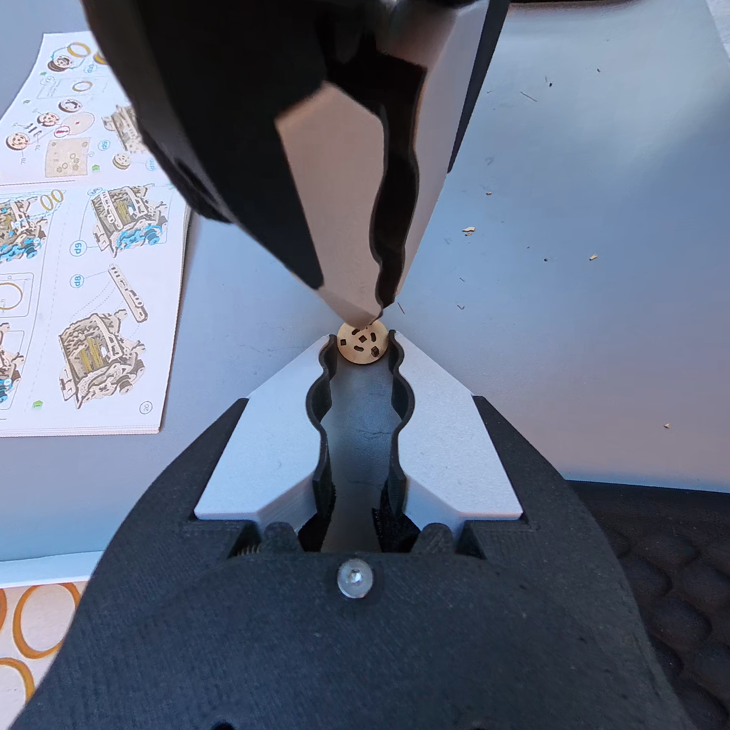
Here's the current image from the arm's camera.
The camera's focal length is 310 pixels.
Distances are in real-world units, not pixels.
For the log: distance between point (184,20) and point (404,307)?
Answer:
134 mm.
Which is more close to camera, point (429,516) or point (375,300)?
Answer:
Point (429,516).
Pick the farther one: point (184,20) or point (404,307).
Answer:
Point (404,307).
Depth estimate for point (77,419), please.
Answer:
151 mm.
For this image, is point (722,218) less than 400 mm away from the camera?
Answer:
Yes.
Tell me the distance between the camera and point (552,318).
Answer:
155 mm.
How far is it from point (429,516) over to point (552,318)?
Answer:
132 mm.
